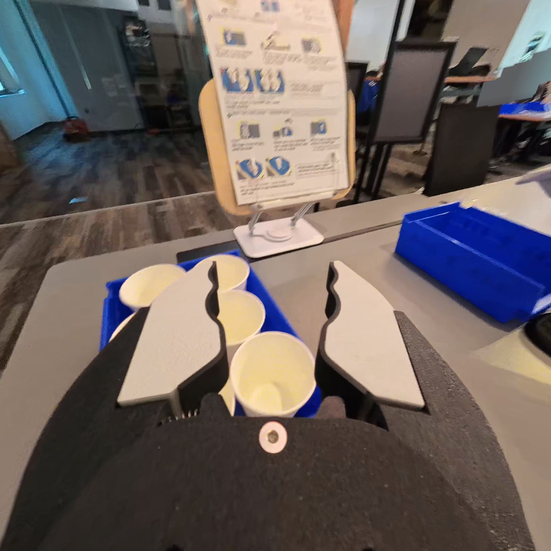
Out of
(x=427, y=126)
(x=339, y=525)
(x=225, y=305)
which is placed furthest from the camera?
(x=427, y=126)

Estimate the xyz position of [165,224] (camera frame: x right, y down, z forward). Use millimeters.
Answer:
(-1042, -480, 2189)

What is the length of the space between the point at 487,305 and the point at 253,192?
0.51 m

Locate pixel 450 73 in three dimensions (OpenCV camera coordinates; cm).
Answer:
(164.5, -190.4, 217.4)

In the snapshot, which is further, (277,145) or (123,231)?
(123,231)

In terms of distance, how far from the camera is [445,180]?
1218 millimetres

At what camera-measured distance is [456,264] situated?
1.547 ft

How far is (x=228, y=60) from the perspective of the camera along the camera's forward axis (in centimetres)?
40.3

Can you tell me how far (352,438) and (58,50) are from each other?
22.591ft

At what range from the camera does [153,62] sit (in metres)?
4.59

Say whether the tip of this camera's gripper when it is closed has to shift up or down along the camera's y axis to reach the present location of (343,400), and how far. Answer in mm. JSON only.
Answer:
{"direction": "down", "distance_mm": 45}

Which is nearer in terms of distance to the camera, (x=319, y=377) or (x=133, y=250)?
(x=319, y=377)

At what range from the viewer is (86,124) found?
4.92 metres

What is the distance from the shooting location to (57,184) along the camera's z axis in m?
3.00

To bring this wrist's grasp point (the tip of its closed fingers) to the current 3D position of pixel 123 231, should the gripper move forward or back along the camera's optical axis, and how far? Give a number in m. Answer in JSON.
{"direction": "forward", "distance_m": 1.944}

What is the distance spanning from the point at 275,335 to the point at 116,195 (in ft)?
10.62

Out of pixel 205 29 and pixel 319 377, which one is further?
pixel 205 29

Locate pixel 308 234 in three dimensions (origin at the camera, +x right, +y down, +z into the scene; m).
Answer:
(0.096, -0.117, 0.664)

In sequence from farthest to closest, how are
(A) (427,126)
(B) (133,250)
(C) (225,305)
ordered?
(A) (427,126)
(B) (133,250)
(C) (225,305)

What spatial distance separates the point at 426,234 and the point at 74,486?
0.61 meters

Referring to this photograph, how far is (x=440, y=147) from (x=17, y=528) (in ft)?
5.08

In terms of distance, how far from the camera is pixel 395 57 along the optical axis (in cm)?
80.4

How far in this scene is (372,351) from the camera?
2.91 inches

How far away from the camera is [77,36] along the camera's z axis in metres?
4.08

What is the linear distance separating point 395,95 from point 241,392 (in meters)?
1.13

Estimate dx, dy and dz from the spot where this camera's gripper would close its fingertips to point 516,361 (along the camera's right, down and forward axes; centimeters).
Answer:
(39.6, 14.9, 23.4)

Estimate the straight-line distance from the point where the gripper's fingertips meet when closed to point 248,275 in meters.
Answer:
0.22
